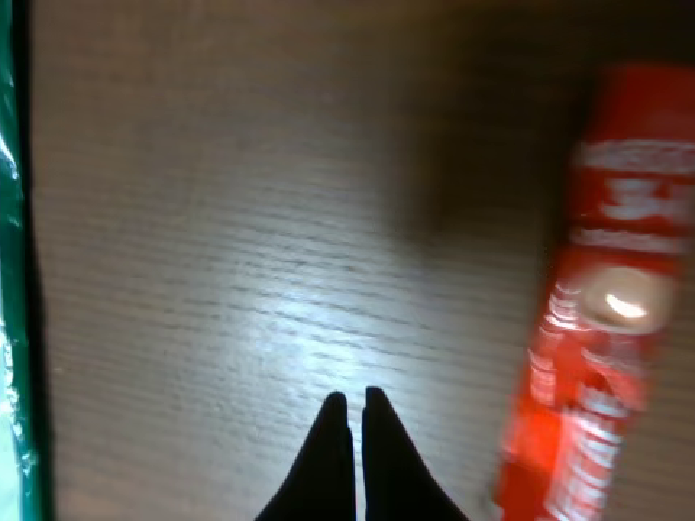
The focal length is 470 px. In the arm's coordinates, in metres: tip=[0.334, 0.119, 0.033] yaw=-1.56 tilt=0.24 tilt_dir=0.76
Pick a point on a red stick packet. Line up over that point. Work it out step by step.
Red stick packet: pixel (675, 110)
Spot straight below the gripper: (369, 340)
Gap right in the image ~ 0.065 m
Gap up in the image ~ 0.063 m
Image right, in the arm's axes = (cos(yaw), sin(yaw)) = (cos(-1.56), sin(-1.56)) = (0.011, -1.000)
Image up, in the arm's axes = (-sin(yaw), cos(yaw)) = (1.000, 0.011)
Move = gap right * image right + gap up * image up = 0.065 * (0.011, -1.000) + 0.063 * (1.000, 0.011) = (0.064, -0.064) m
Target = tip + move = (0.334, 0.119) + (0.064, -0.064) = (0.398, 0.055) m
Length of the move = sqrt(0.064**2 + (-0.064)**2) = 0.091 m
Lined up to begin with (within 0.02 m)? 0.091 >= 0.02, so no
